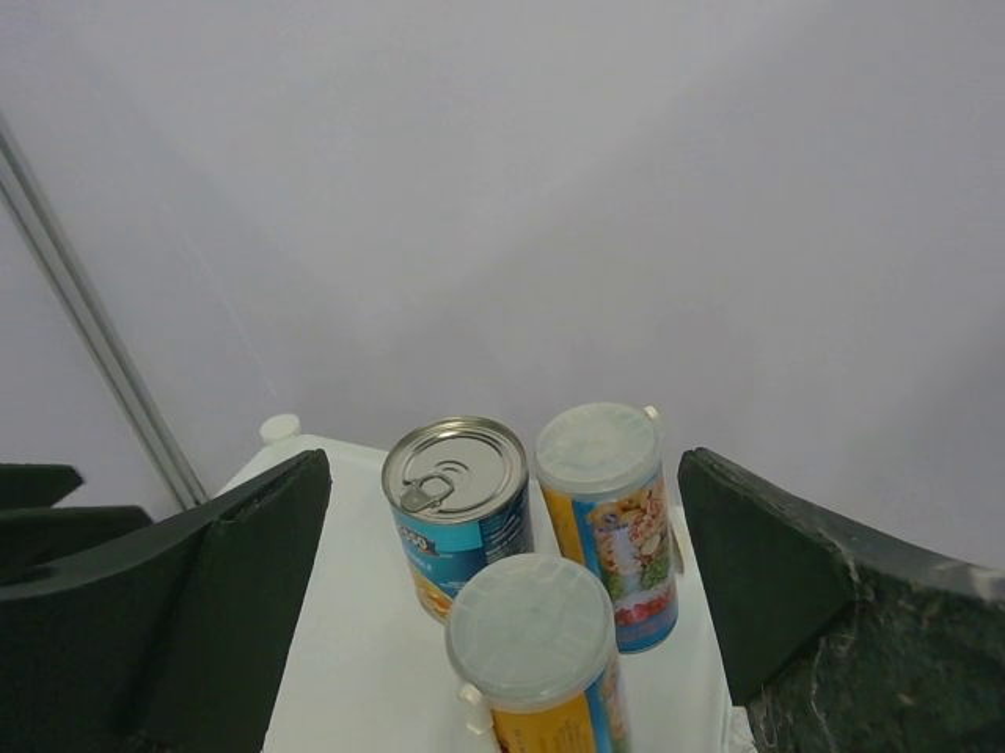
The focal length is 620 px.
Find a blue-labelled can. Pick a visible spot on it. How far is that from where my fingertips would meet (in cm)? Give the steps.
Where the fingertips would meet: pixel (505, 460), depth ≈ 14.9 cm
Blue-labelled can: pixel (456, 474), depth ≈ 35.9 cm
Ahead = object depth − fingertip depth = 35.9 − 14.9 = 21.0 cm
Right of the fingertips ≈ -3.0 cm
Down from the fingertips ≈ 3.4 cm
Distance = √(ahead² + right² + down²) = √(21.0² + (-3.0)² + 3.4²) = 21.5 cm
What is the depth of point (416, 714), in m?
0.352
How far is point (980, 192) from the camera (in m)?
0.407
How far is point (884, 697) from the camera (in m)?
0.069
